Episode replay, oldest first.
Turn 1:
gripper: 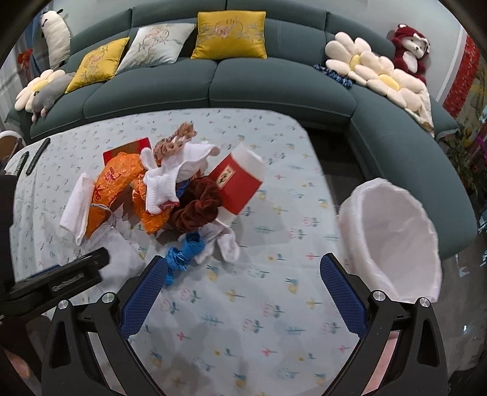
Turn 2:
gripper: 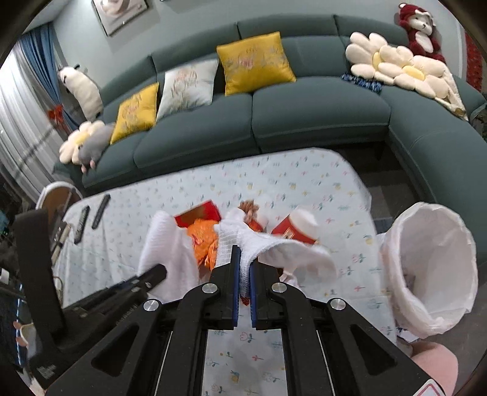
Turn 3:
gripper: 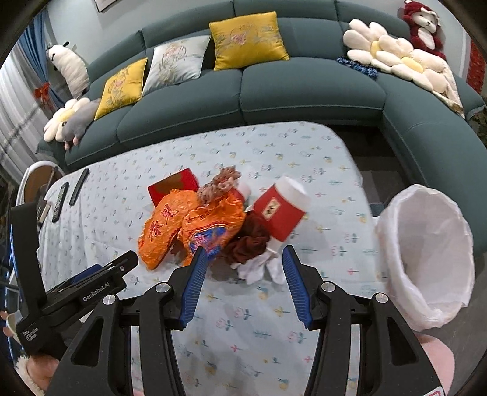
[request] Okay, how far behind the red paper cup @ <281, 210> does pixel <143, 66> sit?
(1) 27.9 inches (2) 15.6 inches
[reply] 1
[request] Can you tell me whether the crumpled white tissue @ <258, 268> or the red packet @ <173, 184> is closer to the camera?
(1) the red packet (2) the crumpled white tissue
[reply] 2
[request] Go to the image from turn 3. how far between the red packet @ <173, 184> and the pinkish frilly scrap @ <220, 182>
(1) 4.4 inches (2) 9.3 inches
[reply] 1
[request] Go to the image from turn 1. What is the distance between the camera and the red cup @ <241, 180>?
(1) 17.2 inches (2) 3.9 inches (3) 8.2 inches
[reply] 3
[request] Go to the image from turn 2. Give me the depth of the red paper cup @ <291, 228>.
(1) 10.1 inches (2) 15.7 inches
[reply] 1
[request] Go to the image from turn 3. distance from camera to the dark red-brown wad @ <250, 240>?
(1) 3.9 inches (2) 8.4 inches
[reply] 2
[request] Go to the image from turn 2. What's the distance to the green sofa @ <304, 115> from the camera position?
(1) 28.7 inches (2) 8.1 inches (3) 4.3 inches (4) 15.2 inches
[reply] 1
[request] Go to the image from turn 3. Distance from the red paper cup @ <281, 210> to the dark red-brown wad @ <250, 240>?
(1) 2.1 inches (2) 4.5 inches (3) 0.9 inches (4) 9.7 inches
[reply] 1
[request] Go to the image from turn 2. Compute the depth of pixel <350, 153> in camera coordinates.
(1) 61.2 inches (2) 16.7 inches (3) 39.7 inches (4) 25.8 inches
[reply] 3
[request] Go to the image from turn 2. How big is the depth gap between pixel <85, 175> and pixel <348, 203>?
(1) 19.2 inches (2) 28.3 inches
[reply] 2
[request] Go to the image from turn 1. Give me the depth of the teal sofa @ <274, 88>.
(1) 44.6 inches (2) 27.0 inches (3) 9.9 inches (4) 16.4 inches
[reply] 2
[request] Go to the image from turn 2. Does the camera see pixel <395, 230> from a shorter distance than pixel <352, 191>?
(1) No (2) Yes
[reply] 2
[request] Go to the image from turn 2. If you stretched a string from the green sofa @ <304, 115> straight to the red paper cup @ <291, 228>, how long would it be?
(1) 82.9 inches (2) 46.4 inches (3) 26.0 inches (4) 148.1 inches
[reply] 3
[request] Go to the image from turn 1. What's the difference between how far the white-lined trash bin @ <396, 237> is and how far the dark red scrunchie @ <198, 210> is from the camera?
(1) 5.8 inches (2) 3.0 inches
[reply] 1
